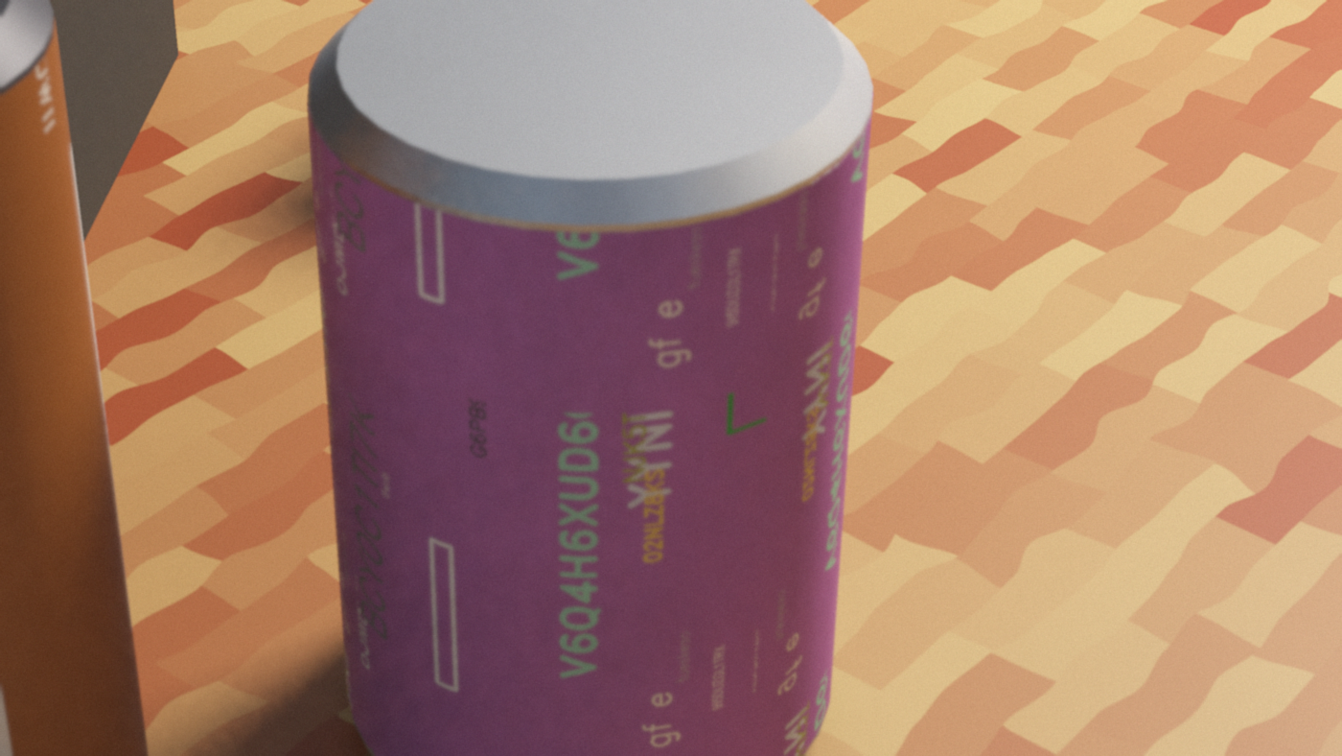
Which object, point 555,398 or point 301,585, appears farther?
point 301,585

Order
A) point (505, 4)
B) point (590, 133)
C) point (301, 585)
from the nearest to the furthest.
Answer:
point (590, 133) → point (505, 4) → point (301, 585)

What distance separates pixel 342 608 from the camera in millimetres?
380

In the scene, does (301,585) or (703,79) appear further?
(301,585)

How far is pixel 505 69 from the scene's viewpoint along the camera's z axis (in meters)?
0.334

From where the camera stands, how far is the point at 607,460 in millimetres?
330

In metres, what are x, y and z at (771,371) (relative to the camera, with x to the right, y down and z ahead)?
(0.013, -0.001, 0.332)

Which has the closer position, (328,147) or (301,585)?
(328,147)

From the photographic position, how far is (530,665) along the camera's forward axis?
1.147 ft

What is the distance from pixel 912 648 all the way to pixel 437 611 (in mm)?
92

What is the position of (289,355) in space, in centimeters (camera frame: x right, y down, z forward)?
(-7.0, -0.4, 47.6)

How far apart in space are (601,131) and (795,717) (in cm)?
9.9

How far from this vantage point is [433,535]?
0.344 meters

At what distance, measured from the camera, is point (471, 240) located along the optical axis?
0.314 metres

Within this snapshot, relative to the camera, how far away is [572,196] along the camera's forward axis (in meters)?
0.311

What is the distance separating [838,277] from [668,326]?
0.029 m

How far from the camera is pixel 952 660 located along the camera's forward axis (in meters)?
0.408

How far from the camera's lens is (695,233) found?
31.4cm

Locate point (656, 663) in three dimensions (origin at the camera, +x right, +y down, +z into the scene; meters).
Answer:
(-0.002, 0.038, 0.350)

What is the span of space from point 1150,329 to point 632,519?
0.598 feet

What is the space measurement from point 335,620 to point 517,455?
0.094m

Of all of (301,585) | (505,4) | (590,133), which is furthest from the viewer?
(301,585)
